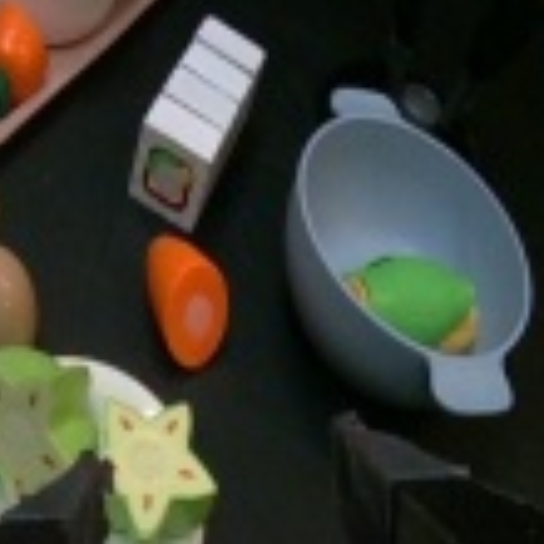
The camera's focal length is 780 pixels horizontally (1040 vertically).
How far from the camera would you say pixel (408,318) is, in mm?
407mm.
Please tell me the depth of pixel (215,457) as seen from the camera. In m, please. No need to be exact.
0.37m.
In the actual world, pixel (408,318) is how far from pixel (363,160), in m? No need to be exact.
0.09m.
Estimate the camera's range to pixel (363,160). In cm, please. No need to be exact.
47cm.
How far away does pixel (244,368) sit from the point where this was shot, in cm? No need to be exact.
41cm.
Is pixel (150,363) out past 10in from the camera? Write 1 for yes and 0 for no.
1
